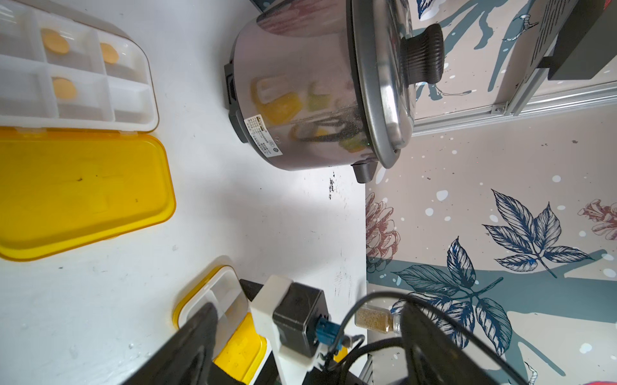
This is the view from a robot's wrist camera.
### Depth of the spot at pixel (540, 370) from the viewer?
Close to 51.0 centimeters.

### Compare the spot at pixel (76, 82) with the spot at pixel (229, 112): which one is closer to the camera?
The spot at pixel (76, 82) is the nearer one.

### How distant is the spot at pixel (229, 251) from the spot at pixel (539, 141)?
80.5 centimeters or so.

